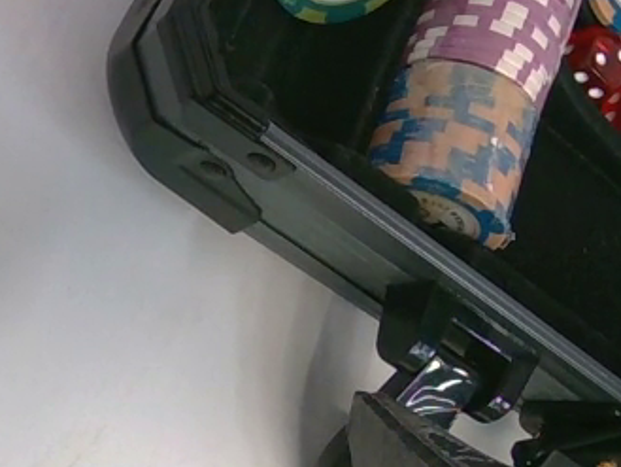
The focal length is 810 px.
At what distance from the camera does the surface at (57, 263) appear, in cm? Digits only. 18.3
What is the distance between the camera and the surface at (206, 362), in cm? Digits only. 20.2
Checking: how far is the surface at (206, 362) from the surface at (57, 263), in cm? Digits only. 4.6
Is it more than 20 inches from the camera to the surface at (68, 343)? no
